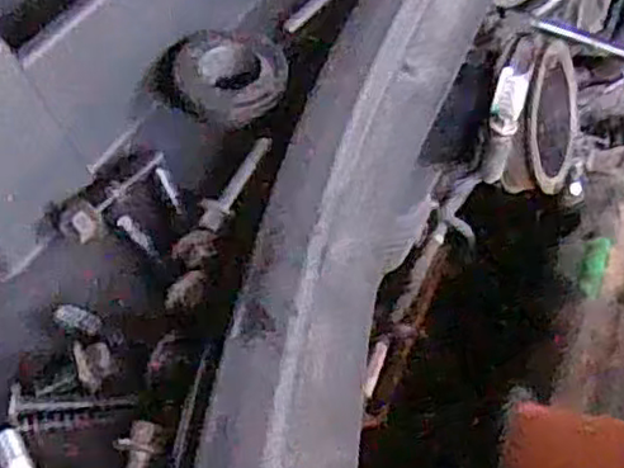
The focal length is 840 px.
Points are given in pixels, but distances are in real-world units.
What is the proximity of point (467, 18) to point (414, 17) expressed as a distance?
0.035 metres

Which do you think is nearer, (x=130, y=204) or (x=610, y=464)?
(x=130, y=204)

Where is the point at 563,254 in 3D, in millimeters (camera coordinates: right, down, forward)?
(150, 12, 499)

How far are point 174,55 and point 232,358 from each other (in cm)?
10.3

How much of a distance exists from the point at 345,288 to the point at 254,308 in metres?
0.089

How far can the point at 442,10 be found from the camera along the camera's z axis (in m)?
0.359

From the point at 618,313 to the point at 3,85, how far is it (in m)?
0.393

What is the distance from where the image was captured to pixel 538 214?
0.537 meters

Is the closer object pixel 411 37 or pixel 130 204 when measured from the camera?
pixel 130 204

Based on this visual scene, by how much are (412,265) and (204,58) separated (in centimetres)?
32.3

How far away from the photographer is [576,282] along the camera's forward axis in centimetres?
48.5

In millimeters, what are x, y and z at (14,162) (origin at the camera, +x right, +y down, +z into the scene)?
(-74, -18, 209)

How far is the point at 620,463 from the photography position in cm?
29.6

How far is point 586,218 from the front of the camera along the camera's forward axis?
1.724 feet

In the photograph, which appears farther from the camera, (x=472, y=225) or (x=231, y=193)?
(x=472, y=225)

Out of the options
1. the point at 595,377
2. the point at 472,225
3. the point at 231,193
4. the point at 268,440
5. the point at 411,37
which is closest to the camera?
the point at 268,440

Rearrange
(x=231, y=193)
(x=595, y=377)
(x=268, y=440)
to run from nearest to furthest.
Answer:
(x=268, y=440)
(x=231, y=193)
(x=595, y=377)

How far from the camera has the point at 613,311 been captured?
0.490 m

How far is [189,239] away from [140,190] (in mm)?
25

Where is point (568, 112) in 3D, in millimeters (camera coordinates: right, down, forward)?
(134, -64, 436)

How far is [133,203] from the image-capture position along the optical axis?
229 millimetres

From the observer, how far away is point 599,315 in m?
0.483

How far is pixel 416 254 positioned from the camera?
1.802ft
